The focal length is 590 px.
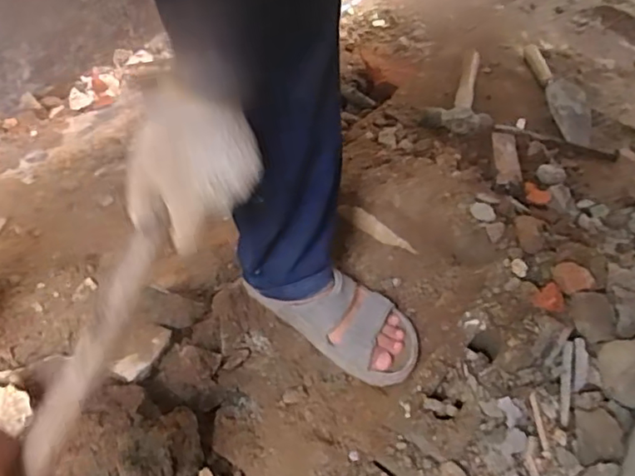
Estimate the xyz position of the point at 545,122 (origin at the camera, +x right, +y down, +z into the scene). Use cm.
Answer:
(42.9, -21.7, 109.9)

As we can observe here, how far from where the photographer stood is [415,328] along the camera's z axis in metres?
0.81

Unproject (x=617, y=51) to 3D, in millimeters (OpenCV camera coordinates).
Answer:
(691, -430, 1345)

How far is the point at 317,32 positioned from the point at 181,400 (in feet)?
1.66

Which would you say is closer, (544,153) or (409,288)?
(409,288)

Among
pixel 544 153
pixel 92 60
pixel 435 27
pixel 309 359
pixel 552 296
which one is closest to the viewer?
pixel 552 296

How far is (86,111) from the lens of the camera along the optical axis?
1278mm

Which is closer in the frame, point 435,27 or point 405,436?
point 405,436

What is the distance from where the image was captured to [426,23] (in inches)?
64.17

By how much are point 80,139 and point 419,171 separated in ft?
2.39

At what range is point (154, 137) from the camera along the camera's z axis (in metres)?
0.48

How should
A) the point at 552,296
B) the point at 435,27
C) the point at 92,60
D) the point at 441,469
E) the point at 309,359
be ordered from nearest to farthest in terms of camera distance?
1. the point at 441,469
2. the point at 552,296
3. the point at 309,359
4. the point at 92,60
5. the point at 435,27

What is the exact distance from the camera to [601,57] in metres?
1.35

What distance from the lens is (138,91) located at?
1.35m

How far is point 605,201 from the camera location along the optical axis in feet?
3.29

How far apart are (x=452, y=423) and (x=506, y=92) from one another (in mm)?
777

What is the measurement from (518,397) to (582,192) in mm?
424

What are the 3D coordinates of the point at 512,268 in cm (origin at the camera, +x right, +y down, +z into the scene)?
(25.4, 4.0, 76.2)

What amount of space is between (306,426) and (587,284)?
1.304ft

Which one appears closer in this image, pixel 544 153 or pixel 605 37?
pixel 544 153

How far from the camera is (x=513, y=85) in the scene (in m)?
1.23

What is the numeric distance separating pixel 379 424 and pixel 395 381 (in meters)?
0.06

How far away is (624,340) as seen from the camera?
71.7cm
